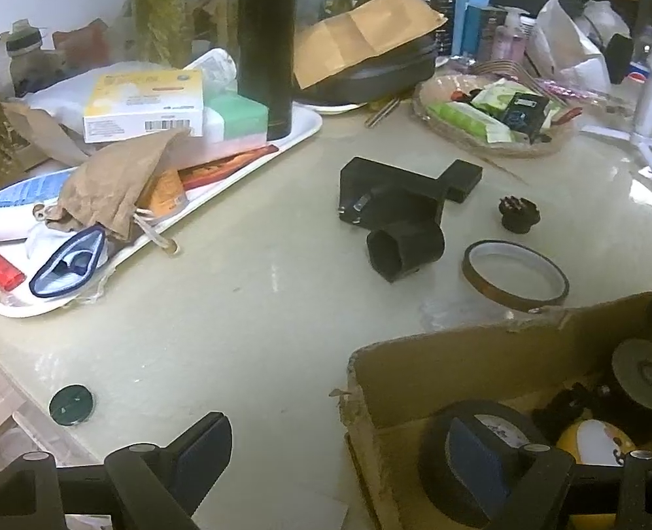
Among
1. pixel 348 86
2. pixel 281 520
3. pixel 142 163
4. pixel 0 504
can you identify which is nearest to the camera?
pixel 0 504

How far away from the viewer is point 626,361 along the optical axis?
10.03 inches

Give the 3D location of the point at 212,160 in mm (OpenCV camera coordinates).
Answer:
(-119, -112, 498)

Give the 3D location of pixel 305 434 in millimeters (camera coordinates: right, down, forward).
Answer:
(-12, 98, 270)

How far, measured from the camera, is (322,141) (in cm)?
56.6

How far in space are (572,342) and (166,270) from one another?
0.993 feet

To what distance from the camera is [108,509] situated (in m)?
0.082

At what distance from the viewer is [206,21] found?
38.83 inches

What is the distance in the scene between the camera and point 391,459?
24.8cm

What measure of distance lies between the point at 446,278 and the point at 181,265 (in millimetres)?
214

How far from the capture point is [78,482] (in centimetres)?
8.2

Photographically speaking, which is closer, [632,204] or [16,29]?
[632,204]

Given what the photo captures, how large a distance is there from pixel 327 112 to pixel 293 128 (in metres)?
0.069

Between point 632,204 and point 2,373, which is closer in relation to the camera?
point 2,373

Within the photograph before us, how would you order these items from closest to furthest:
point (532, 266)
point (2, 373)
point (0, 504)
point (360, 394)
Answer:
point (0, 504), point (360, 394), point (2, 373), point (532, 266)

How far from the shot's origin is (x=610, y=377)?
9.86 inches

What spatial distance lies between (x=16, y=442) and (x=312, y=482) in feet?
2.291

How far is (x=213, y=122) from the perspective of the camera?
46.0cm

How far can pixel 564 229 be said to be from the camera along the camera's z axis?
45.1 cm

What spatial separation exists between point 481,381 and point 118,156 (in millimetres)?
318

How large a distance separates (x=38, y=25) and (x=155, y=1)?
509 millimetres

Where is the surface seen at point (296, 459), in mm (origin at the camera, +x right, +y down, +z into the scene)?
(-17, 108, 256)

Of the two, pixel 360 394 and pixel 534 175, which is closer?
pixel 360 394
